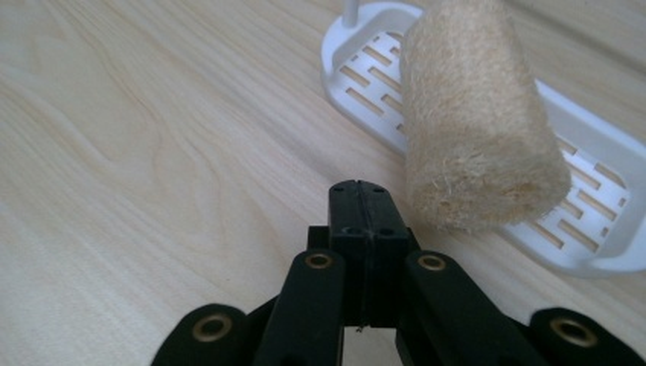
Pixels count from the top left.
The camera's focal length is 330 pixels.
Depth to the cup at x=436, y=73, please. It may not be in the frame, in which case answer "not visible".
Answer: not visible
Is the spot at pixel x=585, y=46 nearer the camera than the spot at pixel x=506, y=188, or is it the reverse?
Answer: The spot at pixel x=506, y=188
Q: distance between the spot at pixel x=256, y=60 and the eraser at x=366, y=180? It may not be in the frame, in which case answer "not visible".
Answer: not visible
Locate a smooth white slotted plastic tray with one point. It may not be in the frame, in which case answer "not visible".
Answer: x=593, y=189
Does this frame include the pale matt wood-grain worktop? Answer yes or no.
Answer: Yes
